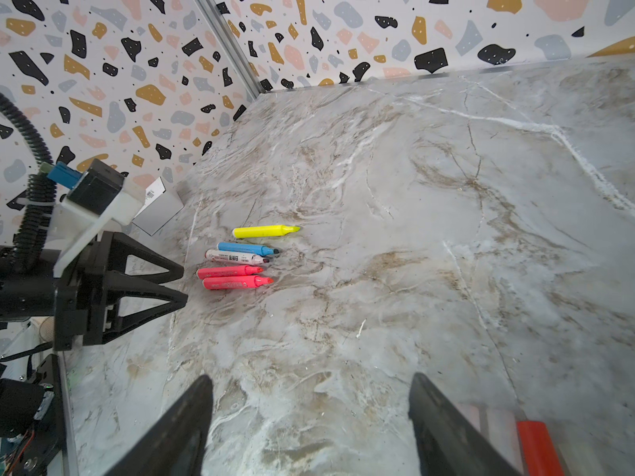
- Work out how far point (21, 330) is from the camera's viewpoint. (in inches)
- 22.5 inches
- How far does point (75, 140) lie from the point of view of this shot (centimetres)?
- 57.4 centimetres
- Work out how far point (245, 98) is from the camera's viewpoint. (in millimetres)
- 808 millimetres
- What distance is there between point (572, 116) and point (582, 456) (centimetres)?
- 30.1 centimetres
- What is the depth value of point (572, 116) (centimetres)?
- 29.3 centimetres
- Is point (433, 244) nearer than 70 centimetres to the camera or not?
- yes
